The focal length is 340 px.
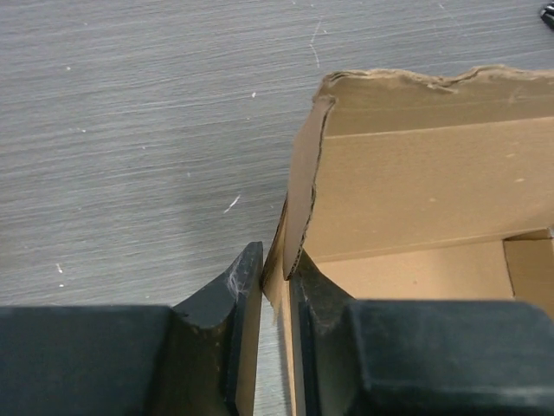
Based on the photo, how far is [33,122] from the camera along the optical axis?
1.164ft

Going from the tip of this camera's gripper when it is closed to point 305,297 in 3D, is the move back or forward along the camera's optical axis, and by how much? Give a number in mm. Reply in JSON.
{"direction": "back", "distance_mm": 62}

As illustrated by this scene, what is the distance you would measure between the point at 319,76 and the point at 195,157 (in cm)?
16.5

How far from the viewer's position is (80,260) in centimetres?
34.4

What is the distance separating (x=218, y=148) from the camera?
1.193ft

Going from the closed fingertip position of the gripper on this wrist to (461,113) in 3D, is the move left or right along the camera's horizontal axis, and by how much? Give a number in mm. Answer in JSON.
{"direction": "right", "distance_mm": 70}

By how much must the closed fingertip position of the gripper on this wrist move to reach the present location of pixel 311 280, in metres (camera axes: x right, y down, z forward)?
(0.012, 0.004, -0.048)

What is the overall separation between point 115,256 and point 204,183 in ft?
0.39

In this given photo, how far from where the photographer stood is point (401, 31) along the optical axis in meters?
0.39

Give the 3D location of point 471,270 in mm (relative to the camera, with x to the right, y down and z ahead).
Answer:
(207, 65, 359)

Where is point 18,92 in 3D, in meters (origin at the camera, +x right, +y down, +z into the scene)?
(-0.276, -0.125, 0.357)

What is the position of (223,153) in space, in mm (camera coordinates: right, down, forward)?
(-57, -59, 363)

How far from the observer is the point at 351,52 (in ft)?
1.26

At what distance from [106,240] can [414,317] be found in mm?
367

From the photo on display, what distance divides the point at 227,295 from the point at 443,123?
10.3 cm

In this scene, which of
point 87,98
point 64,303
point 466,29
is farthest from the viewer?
point 466,29

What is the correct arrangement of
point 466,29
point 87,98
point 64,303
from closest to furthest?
point 64,303, point 87,98, point 466,29

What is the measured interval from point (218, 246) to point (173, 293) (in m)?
0.07

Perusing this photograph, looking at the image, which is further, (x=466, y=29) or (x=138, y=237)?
(x=466, y=29)

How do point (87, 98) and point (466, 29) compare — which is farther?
point (466, 29)

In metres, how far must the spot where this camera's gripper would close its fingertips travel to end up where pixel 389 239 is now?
0.17

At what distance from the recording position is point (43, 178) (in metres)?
0.35

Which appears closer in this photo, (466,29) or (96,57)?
(96,57)

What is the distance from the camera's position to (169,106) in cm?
36.5

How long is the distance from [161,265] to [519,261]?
1.200 feet

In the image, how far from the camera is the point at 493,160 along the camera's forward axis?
17.1cm

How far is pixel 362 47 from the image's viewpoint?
0.39 metres
